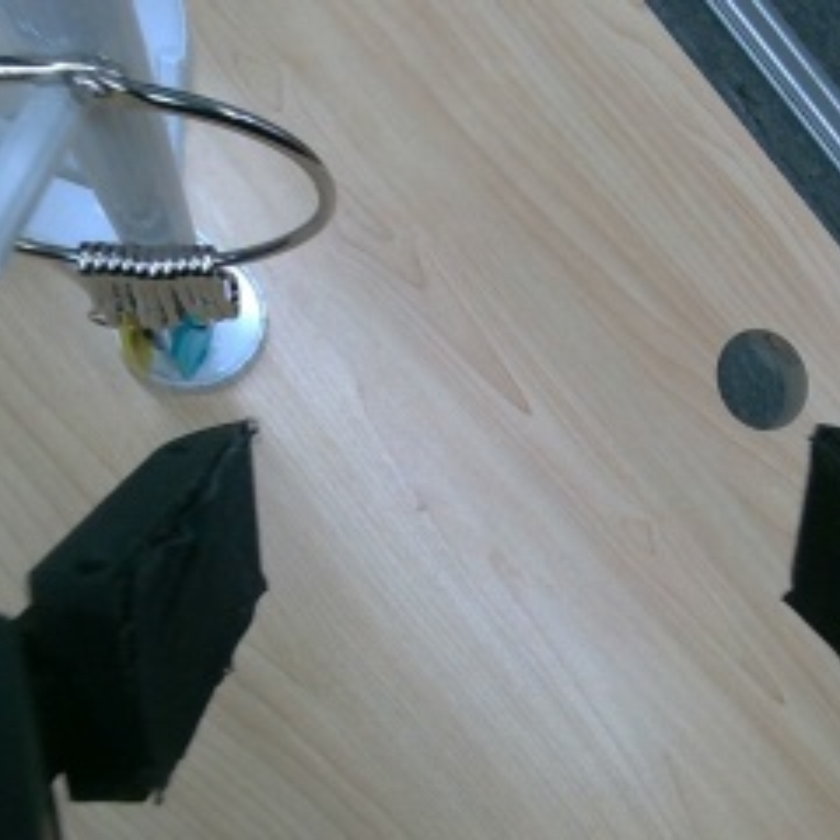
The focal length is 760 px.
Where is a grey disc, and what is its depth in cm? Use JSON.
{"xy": [761, 379], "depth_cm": 36.8}
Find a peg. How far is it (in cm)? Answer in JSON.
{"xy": [8, 194], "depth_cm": 9.7}
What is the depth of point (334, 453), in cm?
31.2
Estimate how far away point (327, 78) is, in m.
0.333
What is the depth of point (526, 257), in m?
0.344
